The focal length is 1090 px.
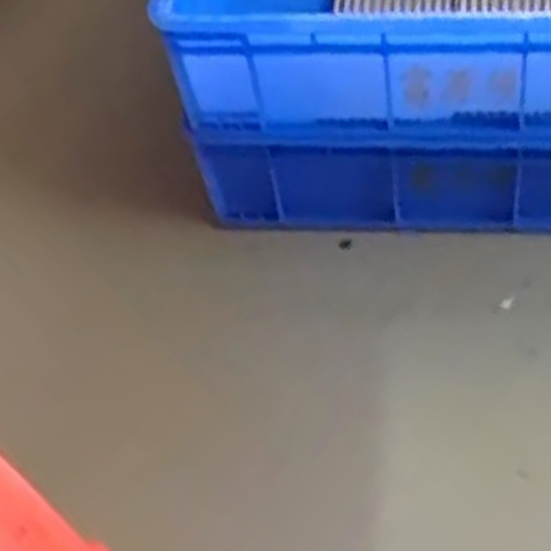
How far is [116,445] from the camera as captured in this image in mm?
874

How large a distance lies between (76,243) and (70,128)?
9.0 cm

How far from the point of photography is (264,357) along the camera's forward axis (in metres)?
0.85

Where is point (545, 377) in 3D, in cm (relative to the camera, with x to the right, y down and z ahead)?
(19.0, 7.2, 75.7)

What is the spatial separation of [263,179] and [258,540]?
279 mm

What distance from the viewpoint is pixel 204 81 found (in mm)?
752

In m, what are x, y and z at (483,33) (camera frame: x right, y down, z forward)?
(0.130, -0.151, 0.681)

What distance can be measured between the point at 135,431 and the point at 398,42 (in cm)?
37.3

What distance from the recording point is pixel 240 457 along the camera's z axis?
85.6cm

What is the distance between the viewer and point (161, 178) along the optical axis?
865 millimetres

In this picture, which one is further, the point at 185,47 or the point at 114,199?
the point at 114,199

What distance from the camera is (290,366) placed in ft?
2.76

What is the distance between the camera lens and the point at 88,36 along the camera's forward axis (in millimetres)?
902

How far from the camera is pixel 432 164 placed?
777mm

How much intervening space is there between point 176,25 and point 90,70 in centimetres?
19.4

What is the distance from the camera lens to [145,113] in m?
0.86

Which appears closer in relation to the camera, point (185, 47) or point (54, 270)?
point (185, 47)

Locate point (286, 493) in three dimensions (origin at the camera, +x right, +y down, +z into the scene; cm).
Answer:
(0.8, 16.9, 84.3)

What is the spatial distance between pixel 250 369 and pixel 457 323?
170 millimetres

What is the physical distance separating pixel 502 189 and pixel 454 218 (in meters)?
0.05
